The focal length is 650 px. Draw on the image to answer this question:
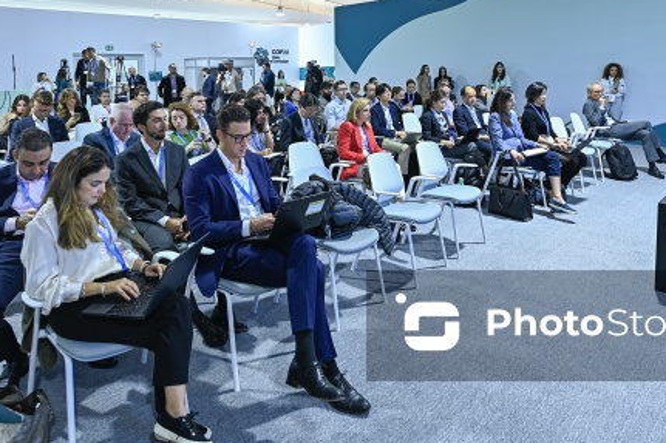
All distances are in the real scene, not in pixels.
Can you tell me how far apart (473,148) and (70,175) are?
17.2 ft

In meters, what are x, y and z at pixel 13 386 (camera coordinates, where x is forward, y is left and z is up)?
(2.45, 1.21, -0.63)

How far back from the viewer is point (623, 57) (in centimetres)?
1169

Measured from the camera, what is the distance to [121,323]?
2.40 meters

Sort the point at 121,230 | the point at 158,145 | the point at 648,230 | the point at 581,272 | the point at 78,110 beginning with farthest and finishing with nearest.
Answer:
the point at 78,110, the point at 648,230, the point at 581,272, the point at 158,145, the point at 121,230

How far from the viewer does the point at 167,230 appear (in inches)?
147

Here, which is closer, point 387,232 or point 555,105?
point 387,232

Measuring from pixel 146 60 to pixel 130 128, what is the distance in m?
15.0

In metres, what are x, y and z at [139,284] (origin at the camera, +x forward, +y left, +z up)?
(2.64, 0.79, -0.26)

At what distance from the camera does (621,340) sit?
11.7ft

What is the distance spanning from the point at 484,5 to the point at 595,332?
11.1 m

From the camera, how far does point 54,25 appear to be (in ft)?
55.6

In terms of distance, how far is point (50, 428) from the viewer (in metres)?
2.50

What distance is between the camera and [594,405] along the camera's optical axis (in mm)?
2885

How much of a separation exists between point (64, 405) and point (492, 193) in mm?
4696

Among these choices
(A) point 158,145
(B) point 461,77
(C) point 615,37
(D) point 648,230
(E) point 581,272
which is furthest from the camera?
(B) point 461,77

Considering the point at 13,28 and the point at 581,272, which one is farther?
the point at 13,28

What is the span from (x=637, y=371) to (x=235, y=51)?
766 inches

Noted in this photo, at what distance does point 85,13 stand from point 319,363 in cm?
1722

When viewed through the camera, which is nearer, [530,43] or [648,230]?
[648,230]

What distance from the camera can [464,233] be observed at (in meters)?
5.84

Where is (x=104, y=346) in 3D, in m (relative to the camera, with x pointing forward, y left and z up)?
(2.41, 0.85, -0.47)

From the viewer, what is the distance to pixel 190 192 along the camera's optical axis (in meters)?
3.15
